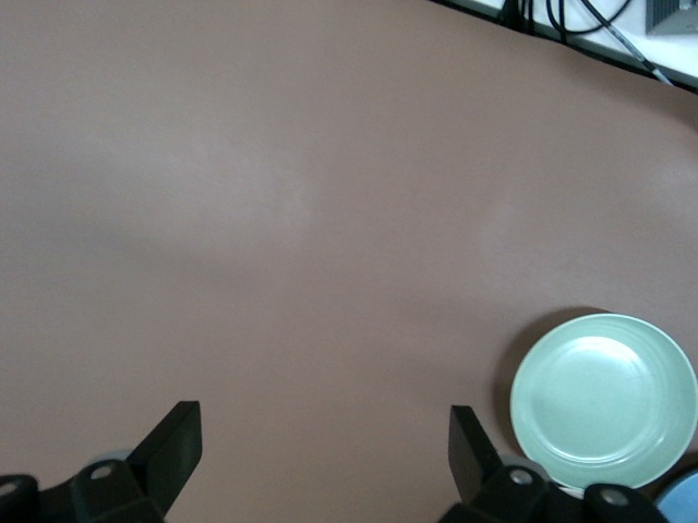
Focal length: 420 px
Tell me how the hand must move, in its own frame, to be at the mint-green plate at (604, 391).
Right: 290 mm; down: 103 mm; forward: 294 mm.
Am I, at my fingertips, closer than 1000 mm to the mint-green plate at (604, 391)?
Yes.
